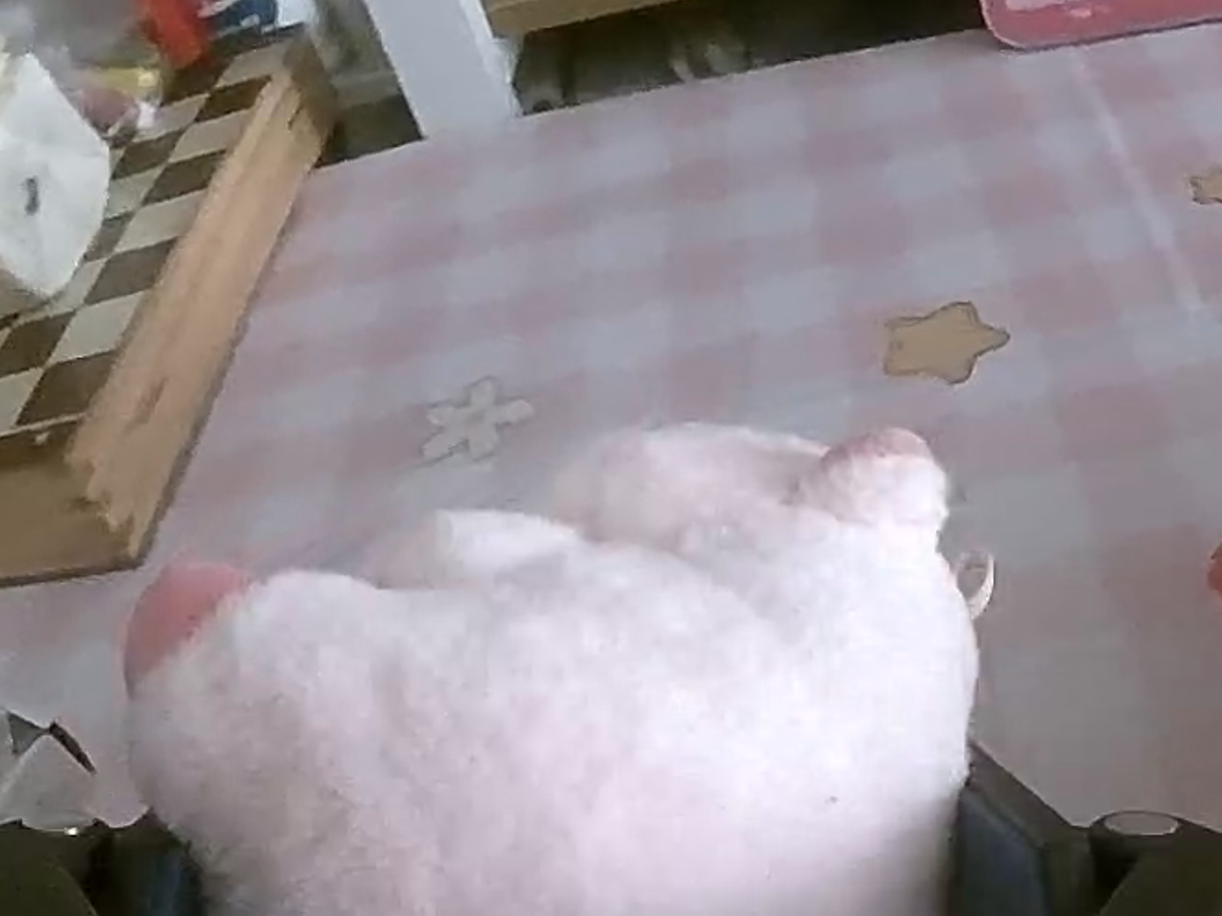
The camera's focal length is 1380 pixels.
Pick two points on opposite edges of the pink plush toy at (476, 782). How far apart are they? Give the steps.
Real size ≈ 6.9 cm
Endpoints: (142, 782), (959, 782)
Size in the image = 959 − 142 = 817 px
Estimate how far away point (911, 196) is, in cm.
44.4
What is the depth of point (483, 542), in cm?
12.0
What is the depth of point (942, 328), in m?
0.390
